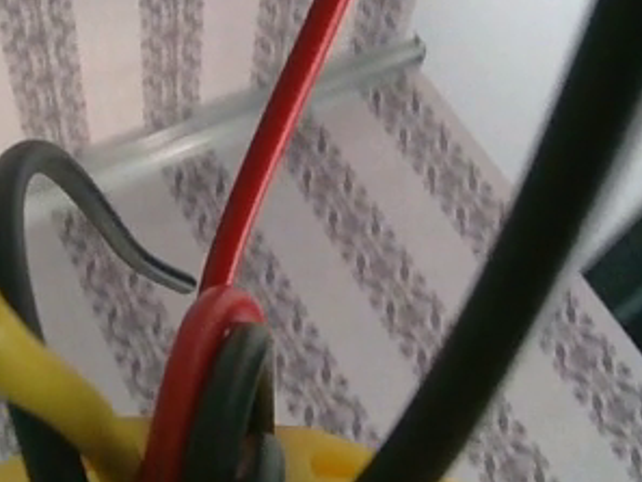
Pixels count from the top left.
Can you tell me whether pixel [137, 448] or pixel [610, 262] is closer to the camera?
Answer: pixel [137, 448]
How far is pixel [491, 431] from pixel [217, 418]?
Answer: 85.2 cm
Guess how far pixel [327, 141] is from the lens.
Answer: 100.8 cm
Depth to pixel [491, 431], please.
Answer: 89.0 cm
